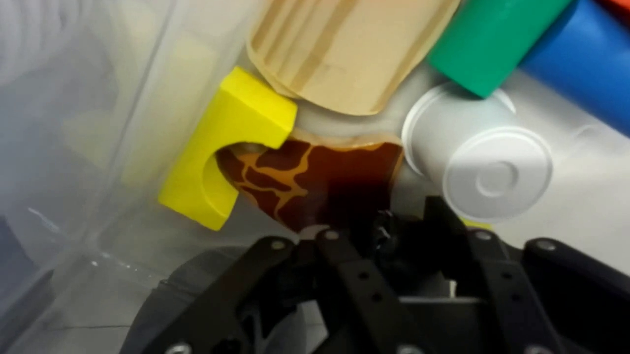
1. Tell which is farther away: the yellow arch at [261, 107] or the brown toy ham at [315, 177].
brown toy ham
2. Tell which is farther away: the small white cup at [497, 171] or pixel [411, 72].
pixel [411, 72]
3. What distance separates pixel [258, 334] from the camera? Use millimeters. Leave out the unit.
101
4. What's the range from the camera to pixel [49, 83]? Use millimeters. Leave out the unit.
165
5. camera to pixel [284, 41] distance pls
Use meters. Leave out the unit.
0.139
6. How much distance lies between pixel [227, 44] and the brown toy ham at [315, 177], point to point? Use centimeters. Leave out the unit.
6.8
